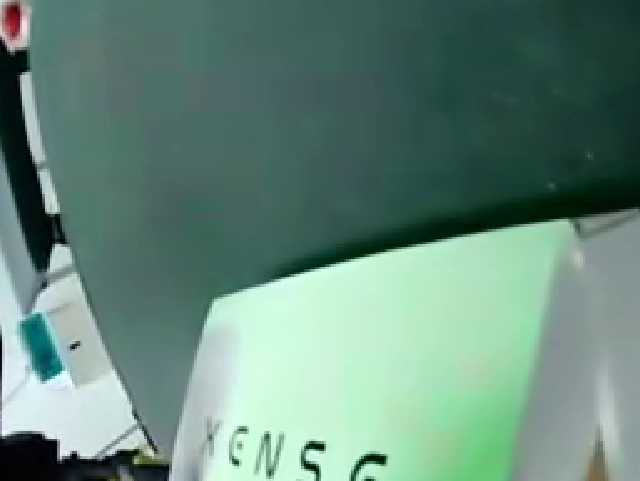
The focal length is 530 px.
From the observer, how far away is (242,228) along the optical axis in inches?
11.59

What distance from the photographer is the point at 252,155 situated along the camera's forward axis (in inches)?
10.52

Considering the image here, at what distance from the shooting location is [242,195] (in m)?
0.29

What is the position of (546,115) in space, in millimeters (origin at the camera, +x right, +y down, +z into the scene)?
(64, -40, 142)

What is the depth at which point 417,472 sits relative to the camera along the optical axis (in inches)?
4.63

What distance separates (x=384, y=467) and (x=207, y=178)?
22.5 cm

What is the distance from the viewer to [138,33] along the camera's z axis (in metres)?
0.34

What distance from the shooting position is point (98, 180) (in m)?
0.50

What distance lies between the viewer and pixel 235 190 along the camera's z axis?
29.1cm

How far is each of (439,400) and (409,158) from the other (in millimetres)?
96

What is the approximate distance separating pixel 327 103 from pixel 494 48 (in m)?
0.08

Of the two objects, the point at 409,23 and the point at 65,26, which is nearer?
the point at 409,23

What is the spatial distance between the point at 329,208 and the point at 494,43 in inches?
4.16

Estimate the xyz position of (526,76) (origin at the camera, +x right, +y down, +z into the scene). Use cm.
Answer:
(5.8, -5.3, 14.4)

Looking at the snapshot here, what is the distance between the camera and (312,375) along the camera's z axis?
0.582 ft

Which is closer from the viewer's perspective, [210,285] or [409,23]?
[409,23]

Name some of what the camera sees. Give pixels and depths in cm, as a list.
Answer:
- lid (382,427): 13.6 cm

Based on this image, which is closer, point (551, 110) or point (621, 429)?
point (621, 429)
